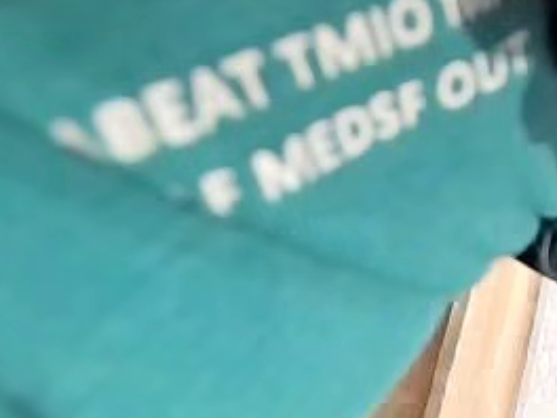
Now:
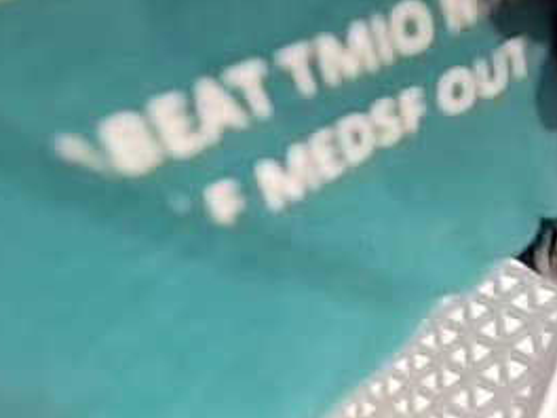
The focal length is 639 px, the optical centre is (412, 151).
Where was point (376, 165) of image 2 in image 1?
moved
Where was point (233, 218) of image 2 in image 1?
moved
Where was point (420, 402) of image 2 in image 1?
out of view
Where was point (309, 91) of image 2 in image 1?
moved
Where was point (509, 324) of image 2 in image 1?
out of view
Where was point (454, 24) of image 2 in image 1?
moved
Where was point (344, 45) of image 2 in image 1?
moved
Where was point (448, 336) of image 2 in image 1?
out of view
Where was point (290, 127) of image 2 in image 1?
moved
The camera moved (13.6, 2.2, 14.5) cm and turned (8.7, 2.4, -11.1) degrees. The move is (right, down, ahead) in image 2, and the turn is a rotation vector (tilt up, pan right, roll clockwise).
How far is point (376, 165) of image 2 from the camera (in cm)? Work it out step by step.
Match in image 1: it moved, so can't triangulate
Depth ≈ 6.0 cm
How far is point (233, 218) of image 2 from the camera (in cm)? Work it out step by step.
Match in image 1: it moved, so can't triangulate
Depth ≈ 5.4 cm
